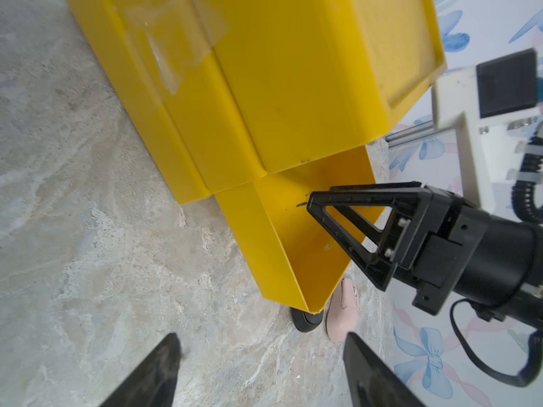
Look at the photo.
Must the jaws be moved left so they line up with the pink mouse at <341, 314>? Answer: no
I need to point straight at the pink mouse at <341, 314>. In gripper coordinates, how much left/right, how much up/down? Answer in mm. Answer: 140 mm to the right and 258 mm down
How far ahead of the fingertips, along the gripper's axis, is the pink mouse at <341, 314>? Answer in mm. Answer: approximately 229 mm
